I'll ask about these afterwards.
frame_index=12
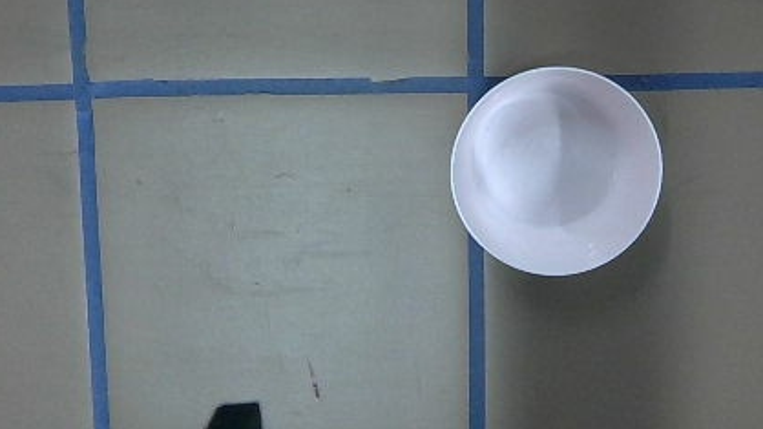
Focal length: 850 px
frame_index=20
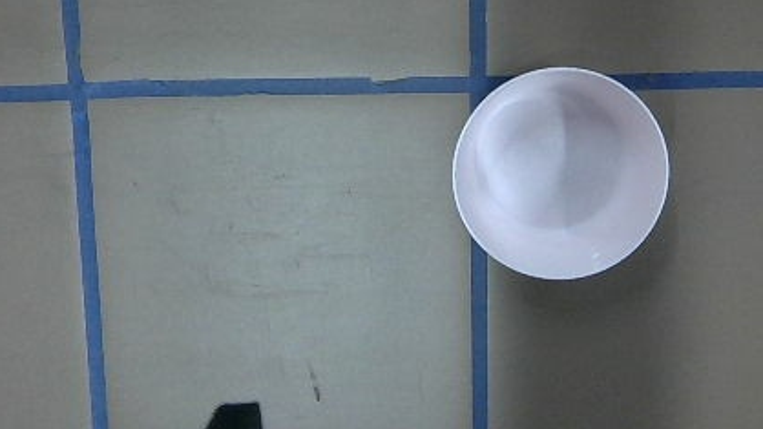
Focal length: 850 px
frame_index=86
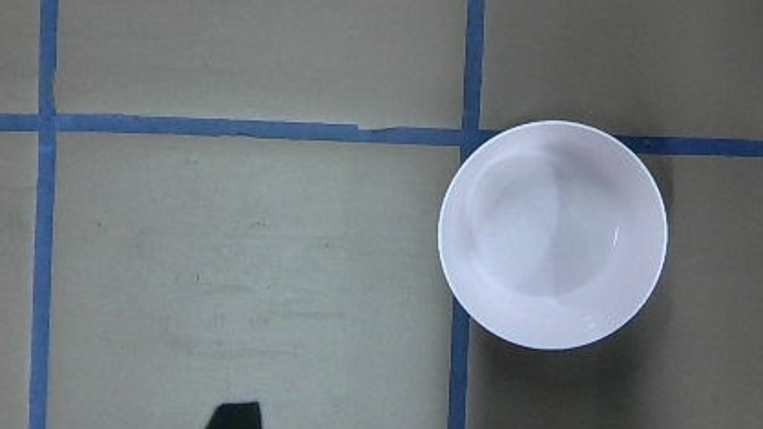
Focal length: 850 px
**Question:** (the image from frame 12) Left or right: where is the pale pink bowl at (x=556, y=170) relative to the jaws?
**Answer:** right

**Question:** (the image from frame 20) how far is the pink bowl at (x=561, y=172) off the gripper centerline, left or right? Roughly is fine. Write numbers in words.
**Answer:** right by fifty-one millimetres

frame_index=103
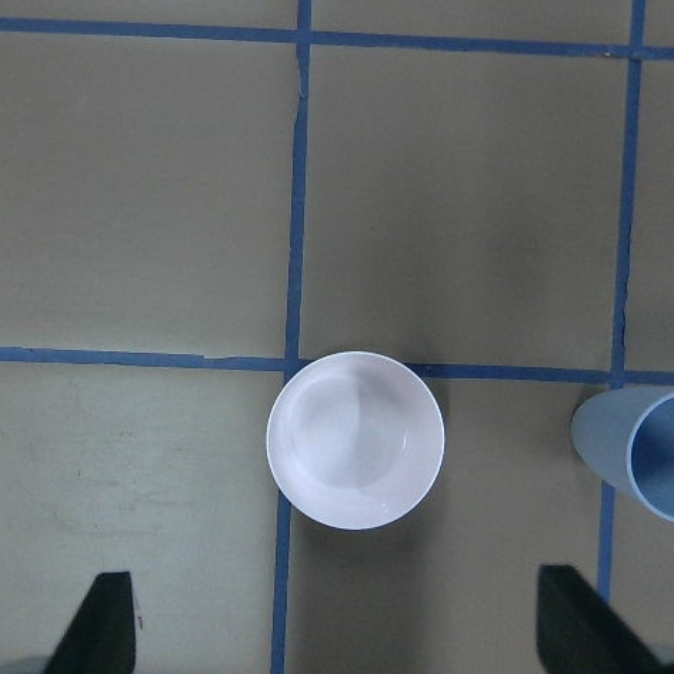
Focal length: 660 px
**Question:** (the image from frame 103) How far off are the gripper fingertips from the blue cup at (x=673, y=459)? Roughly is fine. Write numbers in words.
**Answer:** three hundred eighty-two millimetres

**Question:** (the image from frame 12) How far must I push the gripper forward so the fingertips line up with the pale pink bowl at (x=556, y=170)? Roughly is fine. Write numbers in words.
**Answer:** three hundred fifty-seven millimetres

